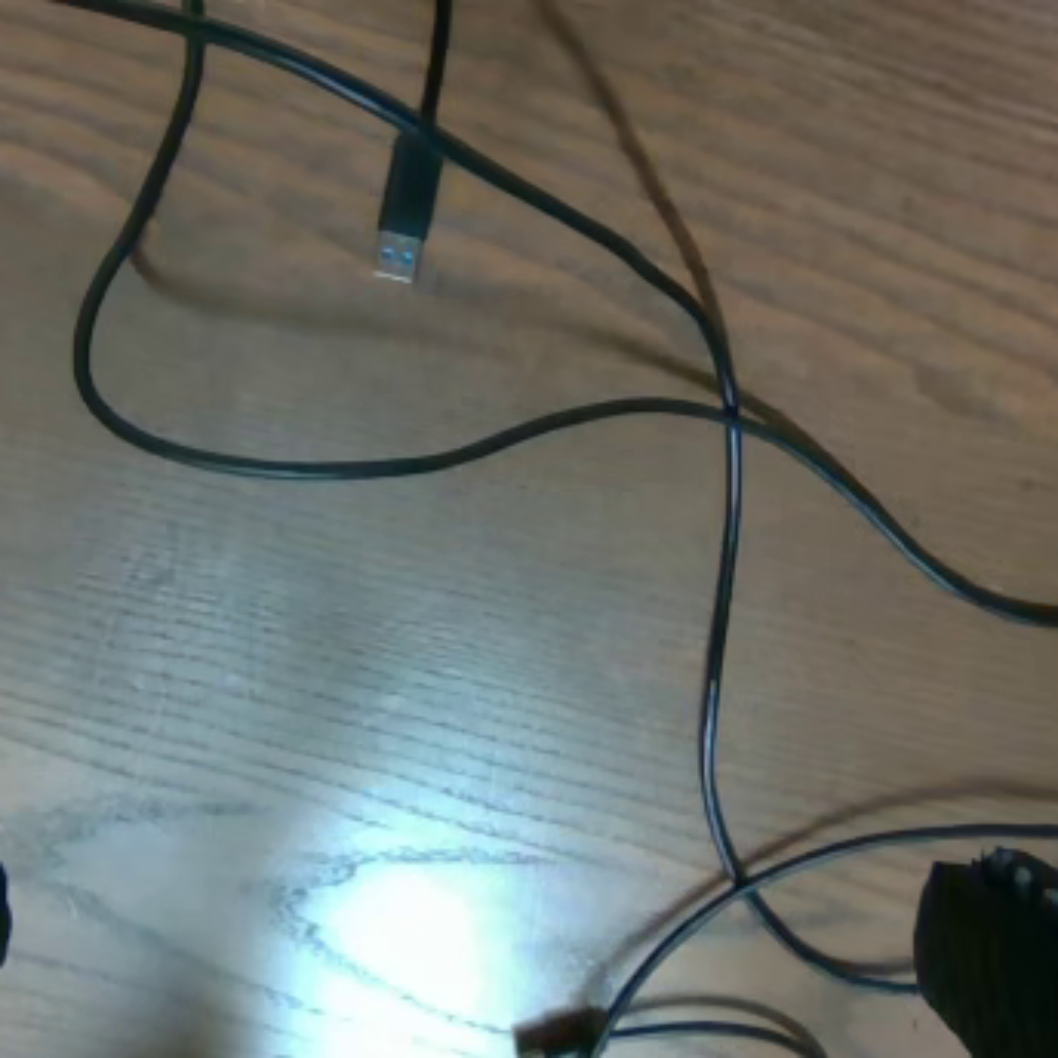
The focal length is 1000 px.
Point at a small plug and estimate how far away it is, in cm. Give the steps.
Location: (416, 164)
Endpoints: (393, 279), (421, 141)
Apparent size = √((421 − 393)² + (279 − 141)²) = 141 px
True size ≈ 4.1 cm
Depth = focal length × true size ÷ apparent size = 1000 × 4.1 ÷ 141 = 29.1 cm
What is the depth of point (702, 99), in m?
0.297
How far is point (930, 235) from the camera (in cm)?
30.8
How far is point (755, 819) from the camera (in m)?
0.353
